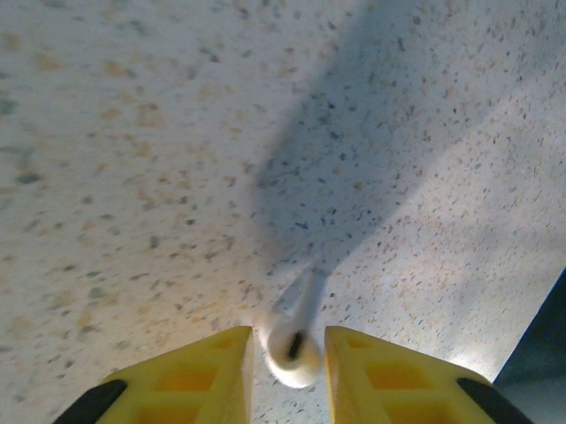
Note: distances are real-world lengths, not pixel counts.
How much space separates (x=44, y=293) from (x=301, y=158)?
0.063 meters

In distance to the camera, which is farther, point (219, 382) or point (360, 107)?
point (360, 107)

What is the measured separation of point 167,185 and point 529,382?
525mm

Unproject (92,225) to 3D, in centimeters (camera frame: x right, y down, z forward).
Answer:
(-3.7, 0.2, 6.7)

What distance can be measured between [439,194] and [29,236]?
133mm

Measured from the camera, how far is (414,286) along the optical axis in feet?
0.532

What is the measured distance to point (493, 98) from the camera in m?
0.131

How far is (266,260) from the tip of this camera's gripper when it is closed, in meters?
0.023

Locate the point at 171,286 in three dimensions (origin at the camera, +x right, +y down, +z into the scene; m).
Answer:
(-0.027, 0.017, 0.083)

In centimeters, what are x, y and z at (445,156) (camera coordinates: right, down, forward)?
(6.0, -2.2, 12.9)

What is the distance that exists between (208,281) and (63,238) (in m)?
0.035

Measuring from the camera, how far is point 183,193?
75mm

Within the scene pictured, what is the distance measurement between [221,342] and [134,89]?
0.057 m

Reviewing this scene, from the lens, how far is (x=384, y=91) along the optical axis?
0.096 m

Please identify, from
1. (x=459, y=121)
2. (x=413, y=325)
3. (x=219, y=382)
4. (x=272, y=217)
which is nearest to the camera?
(x=219, y=382)

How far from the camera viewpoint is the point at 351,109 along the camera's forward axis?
3.63 inches

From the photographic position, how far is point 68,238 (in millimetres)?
65

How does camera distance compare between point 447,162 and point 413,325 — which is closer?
point 447,162

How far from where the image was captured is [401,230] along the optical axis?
134 mm

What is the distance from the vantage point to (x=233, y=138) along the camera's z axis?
7.6 centimetres

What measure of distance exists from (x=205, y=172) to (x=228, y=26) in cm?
2.9

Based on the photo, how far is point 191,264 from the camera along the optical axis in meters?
0.084

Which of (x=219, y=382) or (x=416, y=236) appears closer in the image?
(x=219, y=382)

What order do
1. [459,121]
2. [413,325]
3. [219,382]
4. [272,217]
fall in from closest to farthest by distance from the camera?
[219,382] < [272,217] < [459,121] < [413,325]

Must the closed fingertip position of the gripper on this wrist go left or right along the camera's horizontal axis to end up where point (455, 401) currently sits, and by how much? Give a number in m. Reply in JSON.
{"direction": "right", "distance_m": 0.027}

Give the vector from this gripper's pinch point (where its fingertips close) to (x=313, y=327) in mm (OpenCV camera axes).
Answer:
(9, 6, 34)

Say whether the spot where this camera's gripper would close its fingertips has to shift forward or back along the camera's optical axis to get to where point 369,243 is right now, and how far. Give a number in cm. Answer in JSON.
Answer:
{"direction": "forward", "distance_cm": 3.1}
